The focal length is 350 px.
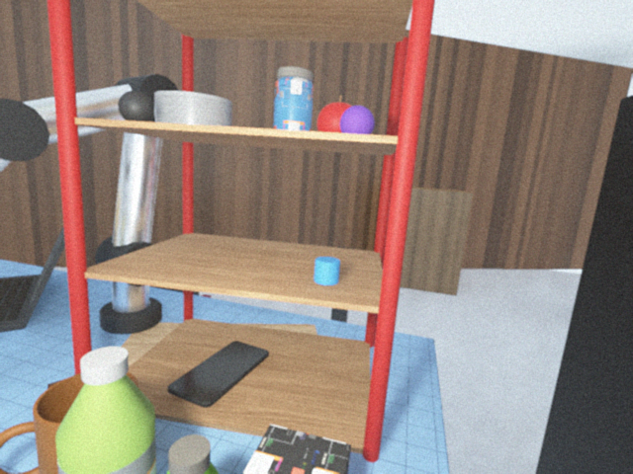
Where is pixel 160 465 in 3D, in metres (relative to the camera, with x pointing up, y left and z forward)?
(-0.247, 0.168, 0.377)

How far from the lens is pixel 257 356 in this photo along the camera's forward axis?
0.573 metres

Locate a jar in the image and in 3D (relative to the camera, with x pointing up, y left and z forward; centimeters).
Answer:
[293,99], at (20.7, 3.5, 52.4)

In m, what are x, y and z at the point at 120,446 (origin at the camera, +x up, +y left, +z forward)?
(-0.148, 0.138, 0.246)

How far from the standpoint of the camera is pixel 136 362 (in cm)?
54.7

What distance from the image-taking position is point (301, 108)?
53.0 centimetres

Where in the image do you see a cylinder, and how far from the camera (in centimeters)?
(326, 271), 42.7 centimeters

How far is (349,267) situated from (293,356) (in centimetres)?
19.8

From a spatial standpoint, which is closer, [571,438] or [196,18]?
[196,18]

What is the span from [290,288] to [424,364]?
0.341 meters

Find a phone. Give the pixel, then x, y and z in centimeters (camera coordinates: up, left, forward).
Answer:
(218, 373), at (-20.4, 14.6, 52.0)

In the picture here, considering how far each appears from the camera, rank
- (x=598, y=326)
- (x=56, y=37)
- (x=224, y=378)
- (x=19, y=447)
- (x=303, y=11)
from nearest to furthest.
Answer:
(x=56, y=37), (x=19, y=447), (x=303, y=11), (x=224, y=378), (x=598, y=326)

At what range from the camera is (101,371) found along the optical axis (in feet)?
0.805

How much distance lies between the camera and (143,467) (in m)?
0.266

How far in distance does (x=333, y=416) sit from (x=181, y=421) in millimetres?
193

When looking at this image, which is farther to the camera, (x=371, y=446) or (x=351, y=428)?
(x=351, y=428)

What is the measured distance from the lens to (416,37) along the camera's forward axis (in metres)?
0.313

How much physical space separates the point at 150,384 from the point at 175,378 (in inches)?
1.30

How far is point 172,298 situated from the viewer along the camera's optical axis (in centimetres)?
82.1

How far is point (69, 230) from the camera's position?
1.310 ft
